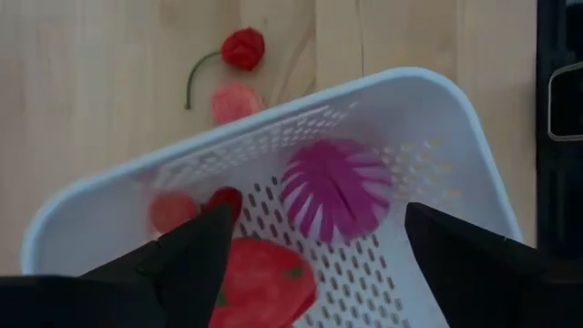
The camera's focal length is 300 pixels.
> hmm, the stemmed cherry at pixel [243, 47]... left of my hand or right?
Hmm, left.
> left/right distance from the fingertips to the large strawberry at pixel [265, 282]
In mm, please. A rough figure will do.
Around 25mm to the left.
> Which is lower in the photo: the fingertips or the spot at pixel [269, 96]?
The fingertips are lower in the photo.
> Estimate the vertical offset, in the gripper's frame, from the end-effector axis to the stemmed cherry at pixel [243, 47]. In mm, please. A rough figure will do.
Move 62mm up.
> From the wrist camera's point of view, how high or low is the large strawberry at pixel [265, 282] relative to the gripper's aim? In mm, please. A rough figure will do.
You need 54mm down.
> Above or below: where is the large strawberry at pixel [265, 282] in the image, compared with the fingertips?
The large strawberry at pixel [265, 282] appears below the fingertips in the image.
